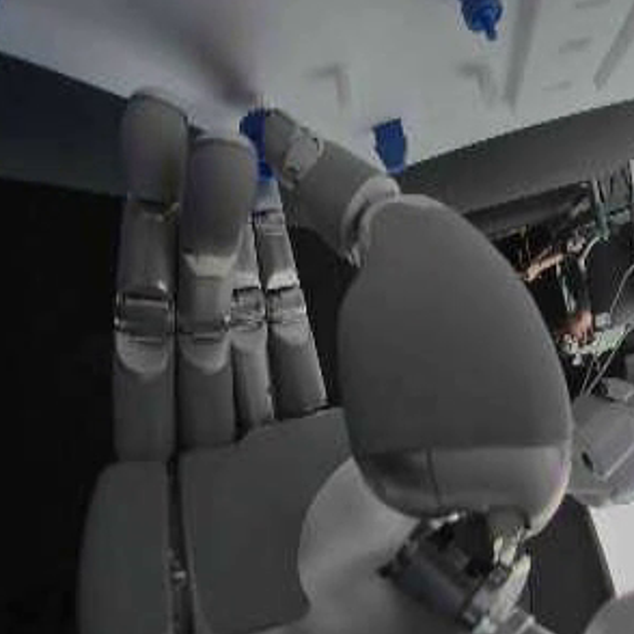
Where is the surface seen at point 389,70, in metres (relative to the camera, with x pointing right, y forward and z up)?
(0.034, 0.110, 0.090)

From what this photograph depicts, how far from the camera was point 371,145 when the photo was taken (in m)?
0.186

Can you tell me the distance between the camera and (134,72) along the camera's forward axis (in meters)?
0.084

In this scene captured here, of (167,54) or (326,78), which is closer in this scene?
(167,54)

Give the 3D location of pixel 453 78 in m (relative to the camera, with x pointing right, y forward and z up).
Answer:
(0.072, 0.118, 0.096)

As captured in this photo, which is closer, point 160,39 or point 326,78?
point 160,39

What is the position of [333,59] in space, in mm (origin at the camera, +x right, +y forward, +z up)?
(6, 101, 86)

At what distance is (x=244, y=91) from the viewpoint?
112 millimetres

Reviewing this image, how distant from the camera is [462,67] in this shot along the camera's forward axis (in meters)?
0.109

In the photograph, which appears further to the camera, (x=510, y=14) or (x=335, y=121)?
(x=335, y=121)

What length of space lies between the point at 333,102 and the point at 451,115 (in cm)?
8.4

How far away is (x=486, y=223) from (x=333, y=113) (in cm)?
120.2

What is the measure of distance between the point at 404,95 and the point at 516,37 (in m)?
0.064

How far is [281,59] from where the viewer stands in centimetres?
9.7

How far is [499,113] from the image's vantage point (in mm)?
153

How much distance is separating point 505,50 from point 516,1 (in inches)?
1.22

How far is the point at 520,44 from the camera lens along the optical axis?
0.282ft

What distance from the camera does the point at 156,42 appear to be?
73 mm

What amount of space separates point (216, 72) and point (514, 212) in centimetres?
132.2

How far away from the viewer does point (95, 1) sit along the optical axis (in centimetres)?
5.0

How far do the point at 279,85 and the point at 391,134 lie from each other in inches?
2.96
